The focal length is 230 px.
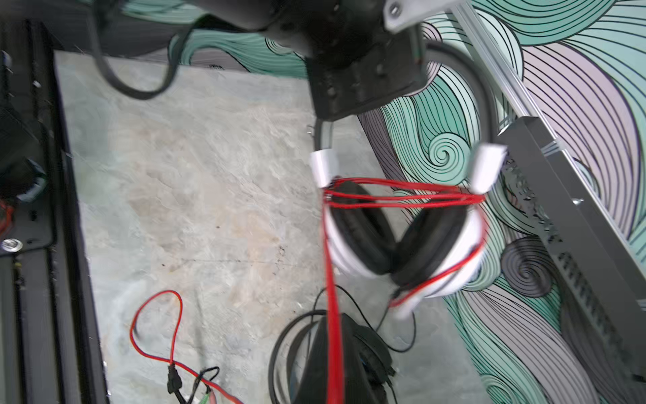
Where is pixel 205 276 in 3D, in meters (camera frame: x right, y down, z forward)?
(-0.227, 0.131, 0.405)

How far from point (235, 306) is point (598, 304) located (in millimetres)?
572

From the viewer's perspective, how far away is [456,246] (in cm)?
19.6

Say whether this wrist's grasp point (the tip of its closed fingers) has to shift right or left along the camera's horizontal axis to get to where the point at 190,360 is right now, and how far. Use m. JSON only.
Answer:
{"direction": "left", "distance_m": 0.220}

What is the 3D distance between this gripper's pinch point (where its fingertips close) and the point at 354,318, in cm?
46.9

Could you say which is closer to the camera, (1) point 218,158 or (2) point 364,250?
(2) point 364,250

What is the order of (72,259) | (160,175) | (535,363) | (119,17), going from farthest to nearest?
1. (535,363)
2. (119,17)
3. (160,175)
4. (72,259)

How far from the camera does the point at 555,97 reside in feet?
1.446

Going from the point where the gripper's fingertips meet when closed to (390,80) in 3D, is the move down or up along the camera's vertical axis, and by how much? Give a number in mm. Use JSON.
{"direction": "up", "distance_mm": 110}

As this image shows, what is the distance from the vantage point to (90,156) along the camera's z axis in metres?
0.389

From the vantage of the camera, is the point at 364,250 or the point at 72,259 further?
the point at 72,259

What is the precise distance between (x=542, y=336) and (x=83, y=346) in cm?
85.8

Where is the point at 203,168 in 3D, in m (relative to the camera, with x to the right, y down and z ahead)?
(-0.270, -0.059, 0.476)

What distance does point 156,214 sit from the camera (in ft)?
1.327

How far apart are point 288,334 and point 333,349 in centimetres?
41.9

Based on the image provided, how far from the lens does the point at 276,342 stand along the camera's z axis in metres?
0.418

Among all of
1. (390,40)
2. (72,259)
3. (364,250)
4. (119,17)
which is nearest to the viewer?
(390,40)

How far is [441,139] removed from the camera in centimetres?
63.1

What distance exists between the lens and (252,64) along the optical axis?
0.676m

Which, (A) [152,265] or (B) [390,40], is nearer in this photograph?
(B) [390,40]

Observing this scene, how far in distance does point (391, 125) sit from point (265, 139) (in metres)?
0.407

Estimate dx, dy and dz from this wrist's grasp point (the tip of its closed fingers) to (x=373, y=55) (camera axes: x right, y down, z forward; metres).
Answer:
(0.023, -0.123, 0.028)

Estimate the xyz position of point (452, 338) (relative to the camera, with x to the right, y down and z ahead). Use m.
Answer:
(0.336, 0.366, 0.637)

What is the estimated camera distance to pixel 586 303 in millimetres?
342

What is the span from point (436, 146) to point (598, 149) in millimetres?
305

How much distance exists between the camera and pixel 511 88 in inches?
18.73

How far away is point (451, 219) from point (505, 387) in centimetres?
69.9
